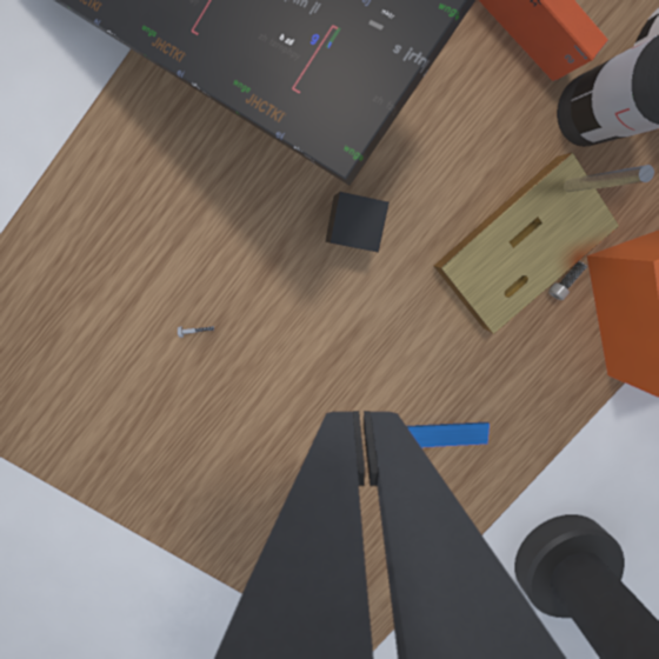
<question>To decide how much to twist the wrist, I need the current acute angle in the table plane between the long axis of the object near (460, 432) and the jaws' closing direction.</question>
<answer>approx. 0°</answer>
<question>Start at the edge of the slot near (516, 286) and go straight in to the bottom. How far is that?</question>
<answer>approx. 0.007 meters</answer>
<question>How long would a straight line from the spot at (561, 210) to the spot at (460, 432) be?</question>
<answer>approx. 0.177 meters</answer>
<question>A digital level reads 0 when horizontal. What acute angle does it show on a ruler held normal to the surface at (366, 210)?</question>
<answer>approx. 90°</answer>
